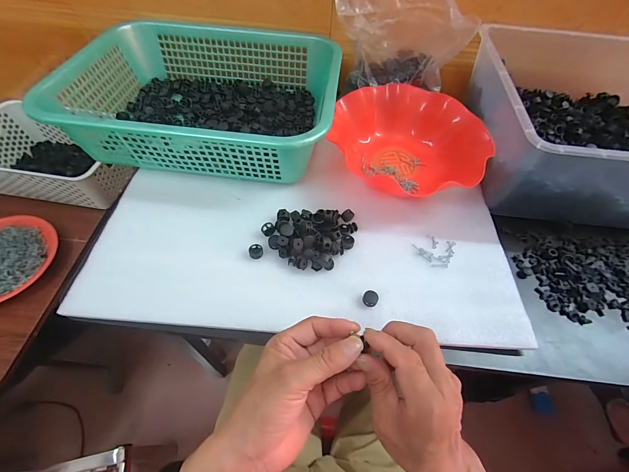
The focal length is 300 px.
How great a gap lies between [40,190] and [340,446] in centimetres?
75.5

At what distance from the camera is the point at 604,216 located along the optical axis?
1.364ft

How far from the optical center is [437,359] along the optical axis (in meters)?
0.238

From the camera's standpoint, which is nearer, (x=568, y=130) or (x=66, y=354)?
(x=568, y=130)

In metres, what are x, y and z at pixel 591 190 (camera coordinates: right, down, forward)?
(0.349, -0.058, 0.383)

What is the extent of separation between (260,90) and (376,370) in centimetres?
51.3

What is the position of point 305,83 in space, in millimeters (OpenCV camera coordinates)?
(-16, -284, 567)

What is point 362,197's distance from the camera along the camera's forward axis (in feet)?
1.400

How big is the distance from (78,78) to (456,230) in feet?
1.928

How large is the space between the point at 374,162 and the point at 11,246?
0.704 metres

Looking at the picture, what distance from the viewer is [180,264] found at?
0.372m

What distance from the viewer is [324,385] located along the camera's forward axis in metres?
0.289

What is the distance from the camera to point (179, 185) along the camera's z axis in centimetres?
43.5

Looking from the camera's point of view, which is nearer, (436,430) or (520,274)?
(436,430)

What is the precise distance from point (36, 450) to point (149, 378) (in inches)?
10.91

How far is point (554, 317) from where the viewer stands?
36.8 cm

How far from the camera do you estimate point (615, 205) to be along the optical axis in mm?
399

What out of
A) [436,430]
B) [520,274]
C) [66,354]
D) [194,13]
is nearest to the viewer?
[436,430]

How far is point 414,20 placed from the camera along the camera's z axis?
0.486 m

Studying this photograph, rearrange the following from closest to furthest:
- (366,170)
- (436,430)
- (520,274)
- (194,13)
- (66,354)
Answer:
(436,430), (520,274), (366,170), (194,13), (66,354)

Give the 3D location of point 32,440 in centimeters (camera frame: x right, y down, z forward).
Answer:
(-71.0, 51.5, 76.8)

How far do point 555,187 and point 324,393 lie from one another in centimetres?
37.6

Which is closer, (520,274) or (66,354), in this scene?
(520,274)
